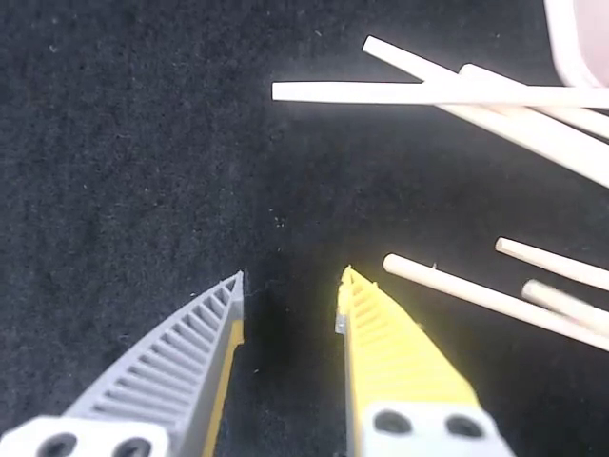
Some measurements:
- Determine whether the loose chopsticks seen at (456,93) is positioned at a distance of less than 0.07 meters from the camera.
- No.
- distance from camera to the point at (99,217)? Reply in plain English.
- Looks like 0.131 meters.
- I'd like the distance from the camera to the point at (181,298). Reply in plain English.
- Around 0.131 meters.
